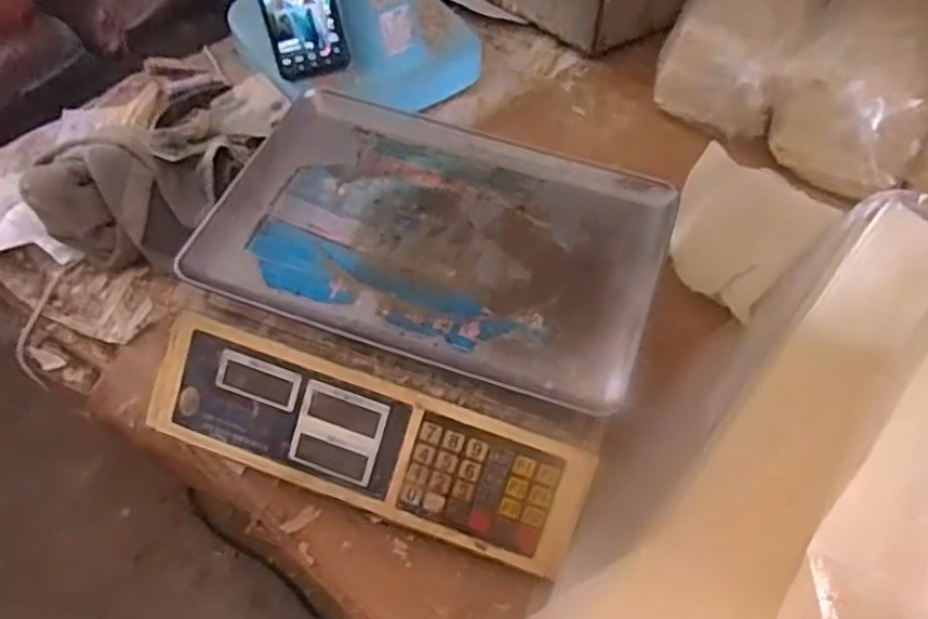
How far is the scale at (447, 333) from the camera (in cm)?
59.1
